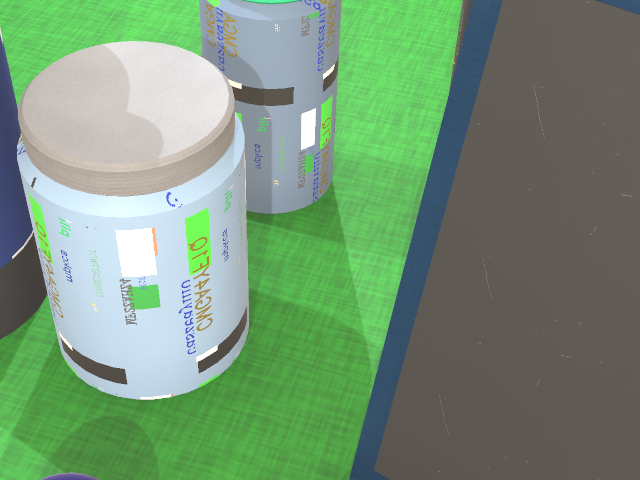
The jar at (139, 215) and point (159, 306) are 4.8 centimetres apart.
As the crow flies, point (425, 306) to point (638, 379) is 7.4 centimetres.
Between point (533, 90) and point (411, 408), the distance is 13.0 centimetres.
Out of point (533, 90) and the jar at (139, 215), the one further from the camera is the jar at (139, 215).
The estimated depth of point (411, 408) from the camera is 37.1 centimetres.
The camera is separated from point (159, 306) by 39.2 centimetres.
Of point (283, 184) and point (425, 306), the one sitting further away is point (283, 184).
